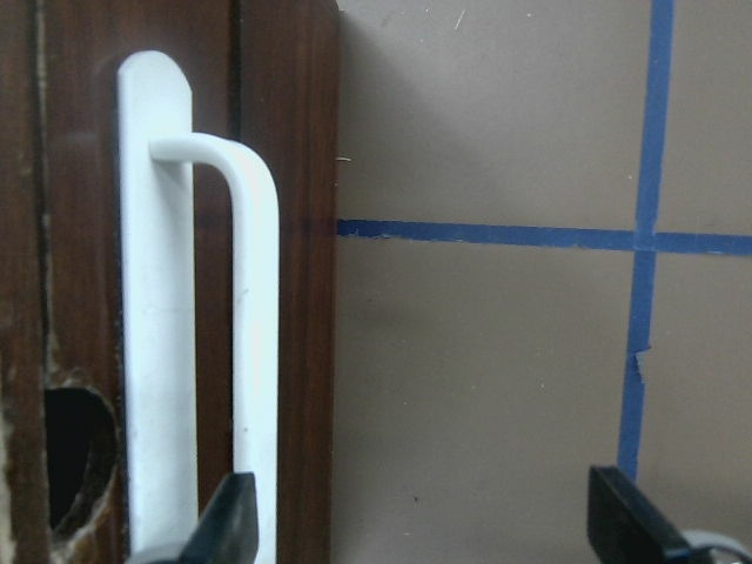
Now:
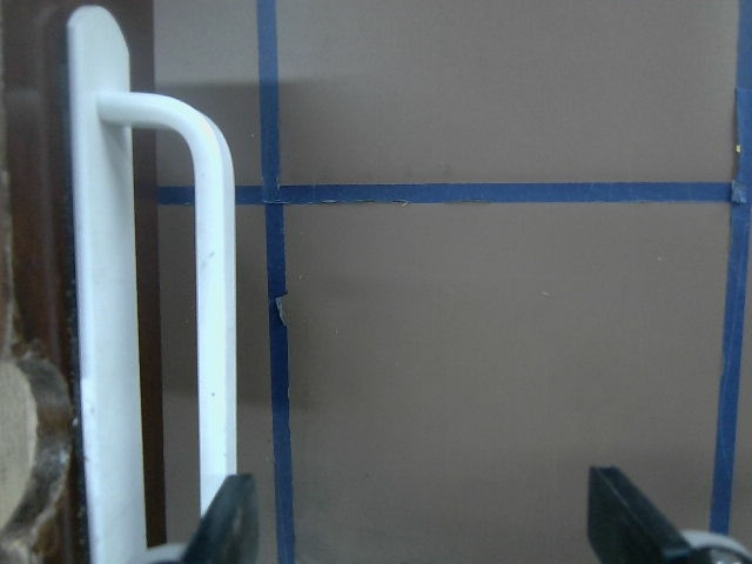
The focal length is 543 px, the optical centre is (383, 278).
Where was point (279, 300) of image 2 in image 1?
[639, 355]
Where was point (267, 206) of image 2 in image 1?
[636, 253]
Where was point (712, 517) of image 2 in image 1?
out of view
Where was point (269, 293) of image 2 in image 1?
[628, 347]
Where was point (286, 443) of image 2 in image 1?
hidden
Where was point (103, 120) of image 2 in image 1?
moved
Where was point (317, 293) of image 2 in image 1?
[686, 351]
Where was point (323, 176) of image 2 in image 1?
[709, 225]
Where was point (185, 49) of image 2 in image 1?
[562, 85]
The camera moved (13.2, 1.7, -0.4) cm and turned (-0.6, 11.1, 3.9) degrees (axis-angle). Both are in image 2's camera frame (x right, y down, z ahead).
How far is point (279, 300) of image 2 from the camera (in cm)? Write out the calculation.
In image 1: (639, 355)
Lens distortion: small
Corrected for the turn = (639, 355) rotated by (0.6, -11.1, -3.9) degrees = (524, 331)
Disparity in x = 524 - 279 = 245 px
Pixels from centre = 524 - 383 = 141 px
Depth = (focal length * move right - pixels from centre * move ahead) / disparity = (543 * 13.2 - 141 * (-0.4)) / 245 = (7167.6 - (-56.4)) / 245 = 7224 / 245 = 29.5 cm
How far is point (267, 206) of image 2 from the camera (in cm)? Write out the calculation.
In image 1: (636, 253)
Lens distortion: small
Corrected for the turn = (636, 253) rotated by (0.6, -11.1, -3.9) degrees = (515, 237)
Disparity in x = 515 - 267 = 248 px
Pixels from centre = 515 - 383 = 132 px
Depth = (focal length * move right - pixels from centre * move ahead) / disparity = (543 * 13.2 - 132 * (-0.4)) / 248 = (7167.6 - (-52.8)) / 248 = 7220.4 / 248 = 29.1 cm
